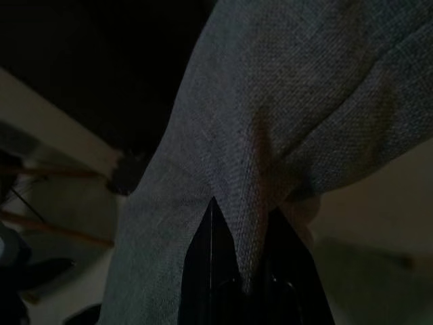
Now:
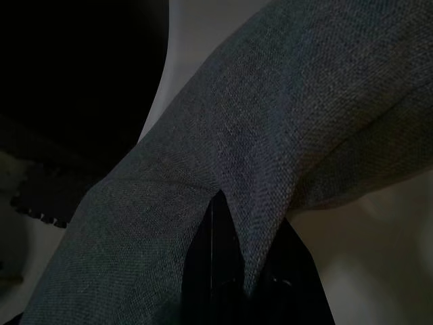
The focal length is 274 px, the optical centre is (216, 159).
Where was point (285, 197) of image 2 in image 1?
on the gripper
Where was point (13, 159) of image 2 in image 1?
[109, 149]
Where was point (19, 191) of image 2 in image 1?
[112, 176]
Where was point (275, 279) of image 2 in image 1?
on the gripper
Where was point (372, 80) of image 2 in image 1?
on the gripper
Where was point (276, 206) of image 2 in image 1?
on the gripper
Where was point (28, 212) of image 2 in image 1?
[117, 192]
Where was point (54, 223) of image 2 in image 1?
hidden
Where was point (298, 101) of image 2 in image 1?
on the gripper
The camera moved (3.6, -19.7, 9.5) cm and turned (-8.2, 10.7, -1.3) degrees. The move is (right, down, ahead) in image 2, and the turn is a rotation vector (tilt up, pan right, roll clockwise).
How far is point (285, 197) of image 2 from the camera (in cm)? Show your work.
Match in image 1: it moves with the camera, so can't triangulate
Estimated depth ≈ 6.8 cm
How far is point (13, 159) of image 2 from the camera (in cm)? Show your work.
Match in image 1: (109, 149)
Lens distortion: small
Without the rotation = (109, 149) rotated by (8.2, -10.7, 1.3) degrees = (43, 103)
Shift in y = 103 − 159 = -56 px
Pixels from centre = 103 − 159 = -56 px
Depth = (focal length × move down − pixels from centre × move ahead) / shift = (274 × (-19.7) − (-56) × 9.5) / (-56) = (-5397.8 − (-532)) / (-56) = -4865.8 / (-56) = 86.9 cm
